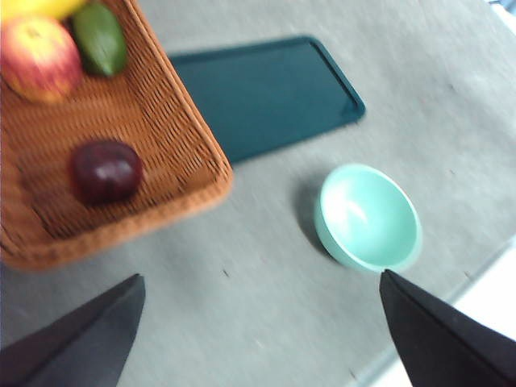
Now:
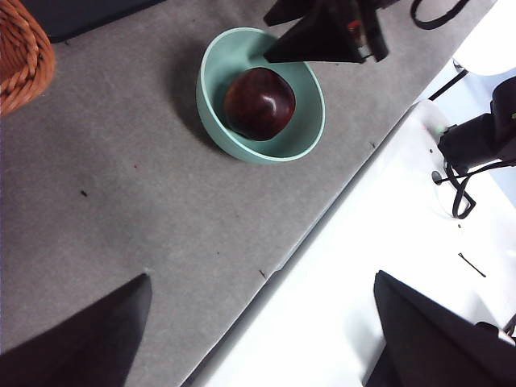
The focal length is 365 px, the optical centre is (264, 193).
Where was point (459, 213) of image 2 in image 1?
out of view
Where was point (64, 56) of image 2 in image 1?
hidden
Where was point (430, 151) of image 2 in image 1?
out of view
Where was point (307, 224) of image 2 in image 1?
hidden
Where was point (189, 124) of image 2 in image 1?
[305, 233]
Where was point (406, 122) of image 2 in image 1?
[503, 257]
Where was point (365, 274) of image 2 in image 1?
out of view
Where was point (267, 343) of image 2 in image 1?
out of view
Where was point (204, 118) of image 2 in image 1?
[319, 230]
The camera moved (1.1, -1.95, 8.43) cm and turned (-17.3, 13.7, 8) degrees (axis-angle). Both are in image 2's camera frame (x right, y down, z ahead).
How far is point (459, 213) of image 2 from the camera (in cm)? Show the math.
Match in image 1: out of view, so can't triangulate
Depth ≈ 48.2 cm
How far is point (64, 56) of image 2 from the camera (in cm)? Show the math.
Match in image 1: hidden, so can't triangulate
Depth ≈ 28.6 cm
